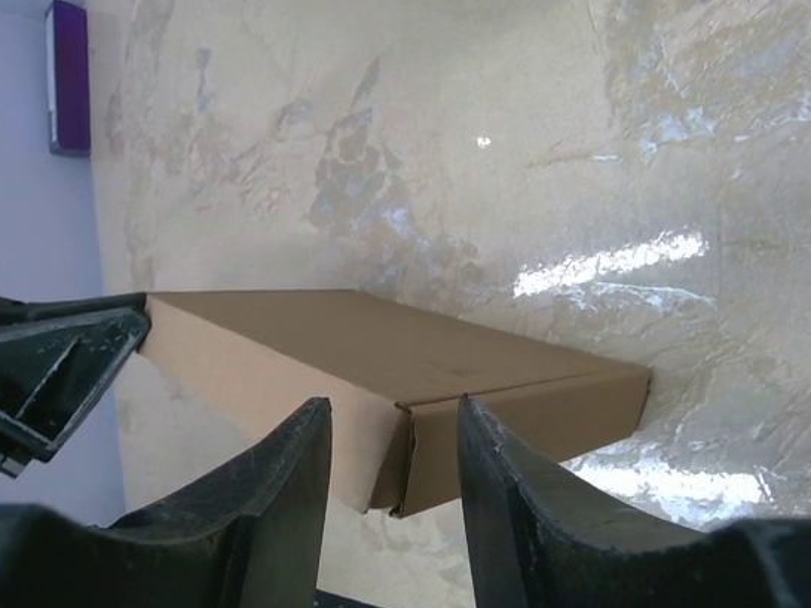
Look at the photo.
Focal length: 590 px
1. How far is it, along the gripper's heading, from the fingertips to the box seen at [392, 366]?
Approximately 0.036 m.
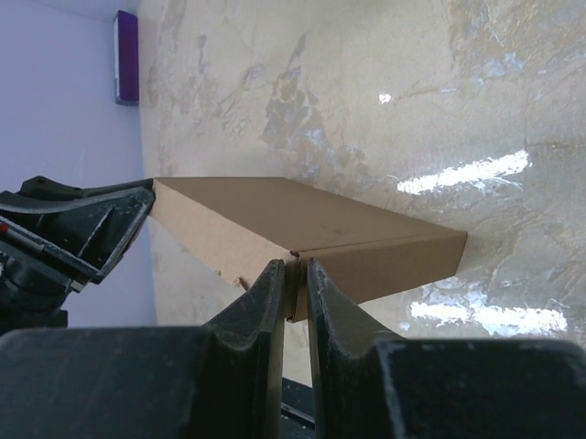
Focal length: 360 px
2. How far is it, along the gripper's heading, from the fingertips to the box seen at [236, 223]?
Approximately 0.040 m.
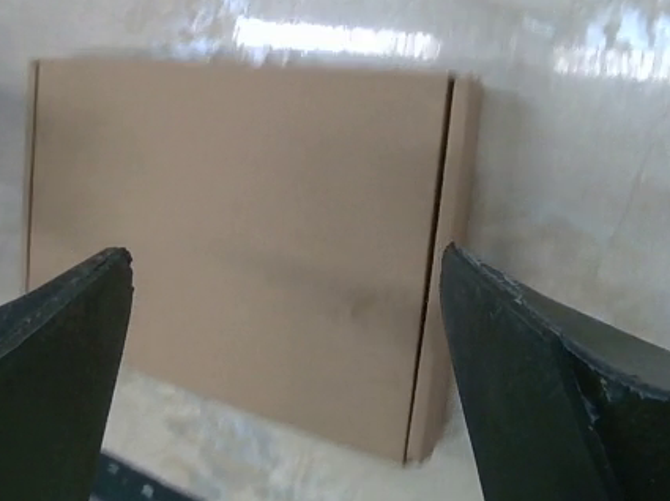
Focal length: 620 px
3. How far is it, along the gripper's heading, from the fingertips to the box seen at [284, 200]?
Approximately 0.059 m.
